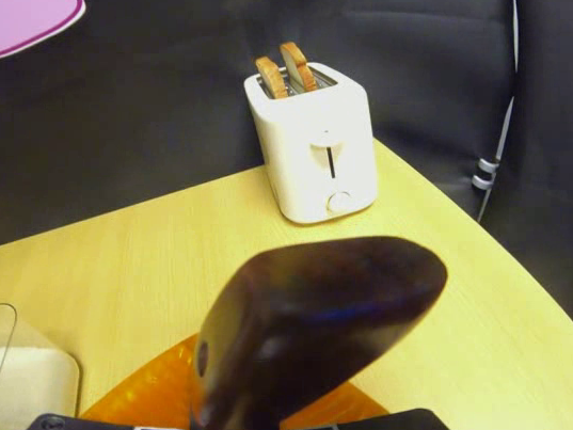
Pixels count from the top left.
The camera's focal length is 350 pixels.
Depth of the spot at pixel (403, 226) from the viewer? The depth is 0.390 m.
Depth of the spot at pixel (320, 129) from the viewer? The depth is 0.335 m.
Depth of the spot at pixel (8, 29) from the viewer? The depth is 0.235 m.
Depth of the spot at pixel (182, 277) from the viewer? The depth is 0.390 m.
Depth of the spot at pixel (51, 354) from the viewer? The depth is 0.252 m.
Depth of the spot at pixel (424, 107) from the viewer? The depth is 0.524 m.
Has the spot at pixel (154, 240) got more than 0.9 m of space between it and the camera? no
